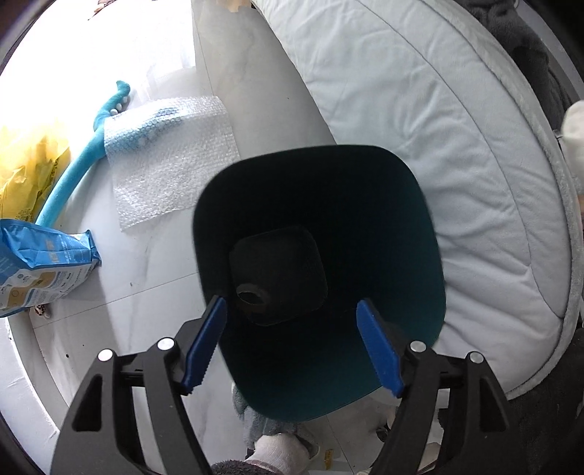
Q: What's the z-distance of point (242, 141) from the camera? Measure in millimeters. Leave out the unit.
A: 461
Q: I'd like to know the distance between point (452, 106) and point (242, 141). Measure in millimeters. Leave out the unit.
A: 425
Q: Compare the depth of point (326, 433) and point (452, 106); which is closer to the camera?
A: point (452, 106)
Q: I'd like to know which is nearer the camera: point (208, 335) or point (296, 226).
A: point (208, 335)
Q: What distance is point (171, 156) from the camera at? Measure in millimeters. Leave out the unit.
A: 414
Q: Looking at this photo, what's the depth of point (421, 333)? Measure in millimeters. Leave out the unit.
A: 194
